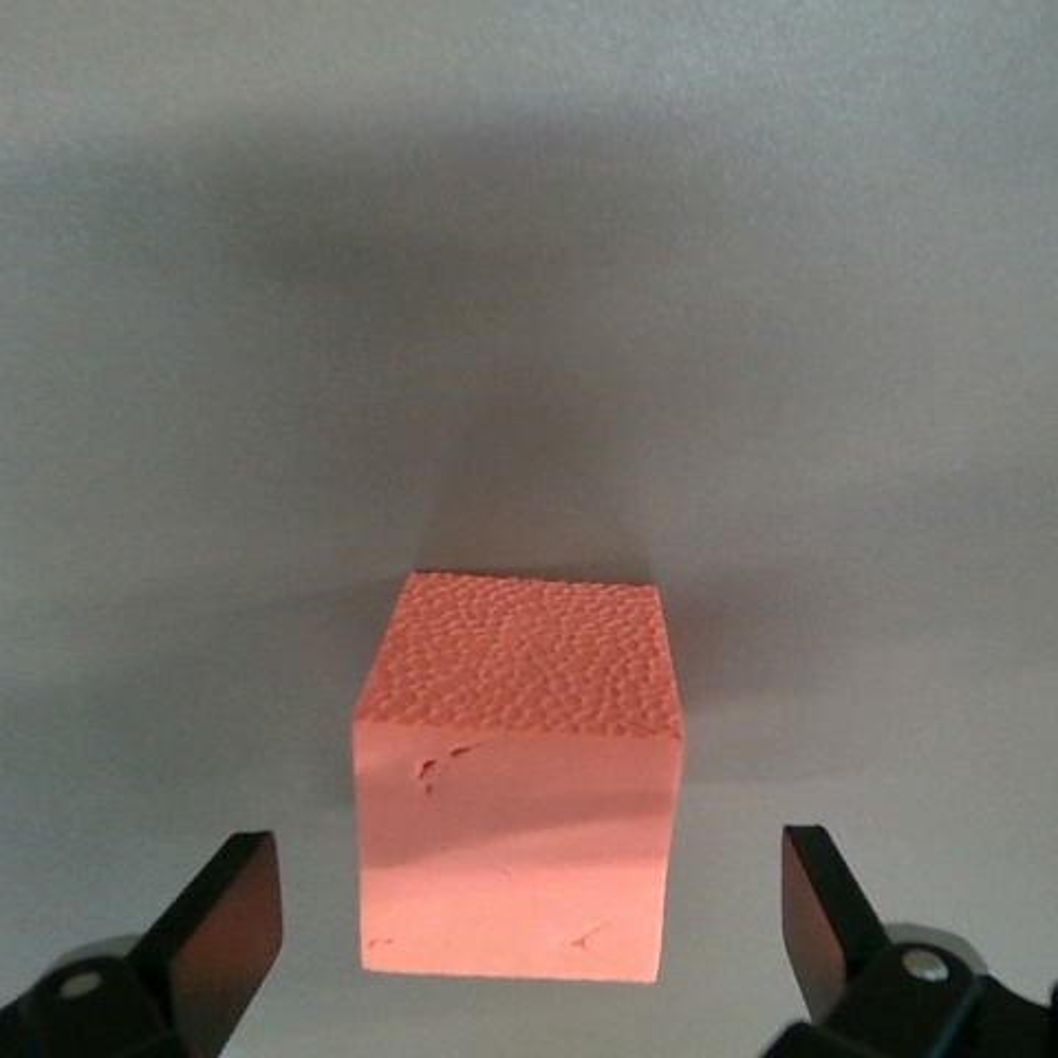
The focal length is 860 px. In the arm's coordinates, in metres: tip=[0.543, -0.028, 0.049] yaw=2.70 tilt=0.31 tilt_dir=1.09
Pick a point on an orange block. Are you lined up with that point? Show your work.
Orange block: pixel (516, 732)
Spot straight below the gripper: (531, 840)
Offset right in the picture ≈ -0.003 m
Offset up in the picture ≈ 0.024 m
Picture right, in the arm's axes = (cos(yaw), sin(yaw)) = (cos(2.70), sin(2.70)) = (-0.904, 0.427)
Picture up, in the arm's axes = (-sin(yaw), cos(yaw)) = (-0.427, -0.904)
Move = offset right * picture right + offset up * picture up = -0.003 * (-0.904, 0.427) + 0.024 * (-0.427, -0.904) = (-0.008, -0.023) m
New position = tip + move = (0.543, -0.028) + (-0.008, -0.023) = (0.535, -0.051) m
Length of the move = sqrt((-0.008)^2 + (-0.023)^2) = 0.024 m
Lined up (within 0.02 m)? 0.024 >= 0.02, so no
